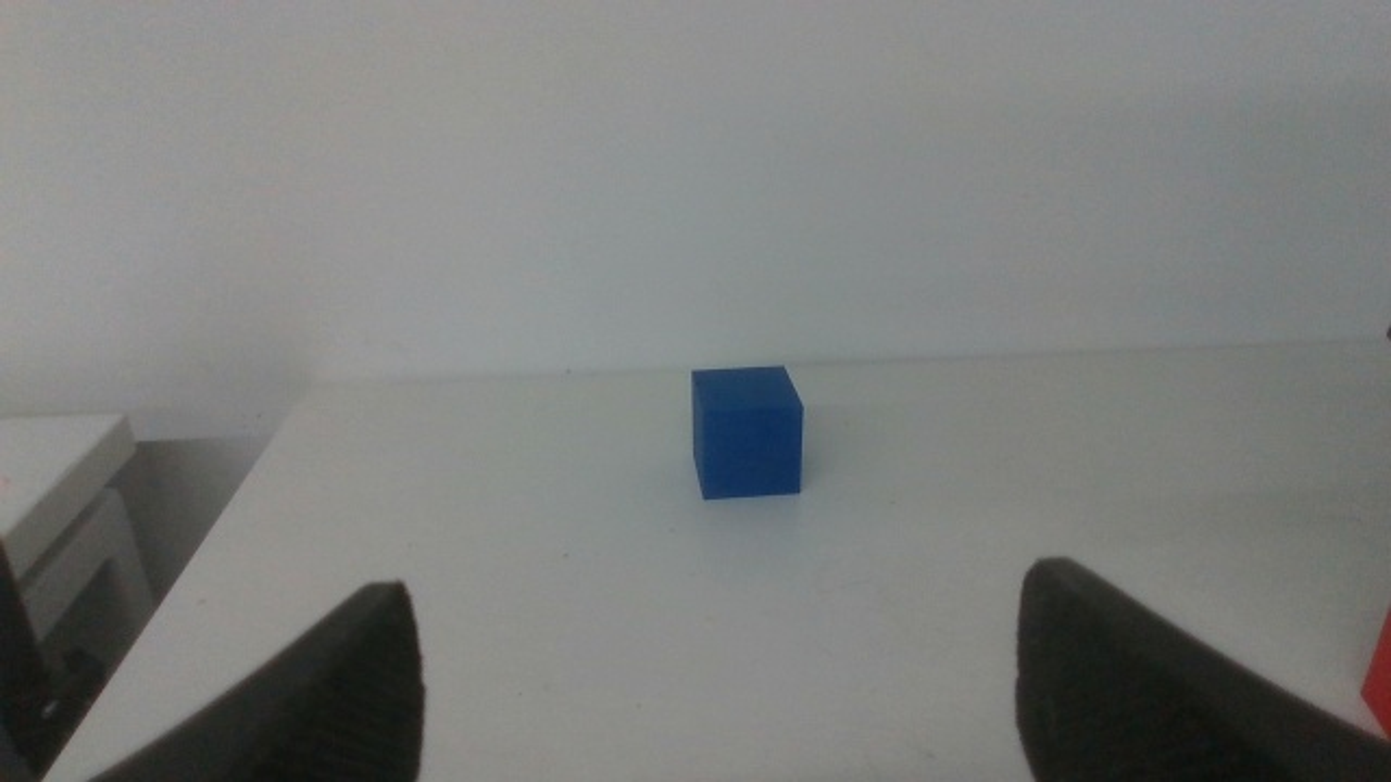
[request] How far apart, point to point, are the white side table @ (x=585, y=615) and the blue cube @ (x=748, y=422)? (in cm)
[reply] Approx. 12.5 cm.
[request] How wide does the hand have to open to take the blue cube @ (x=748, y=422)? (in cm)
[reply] Approx. 5.3 cm.
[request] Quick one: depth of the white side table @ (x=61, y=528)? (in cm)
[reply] Approx. 54.3 cm.
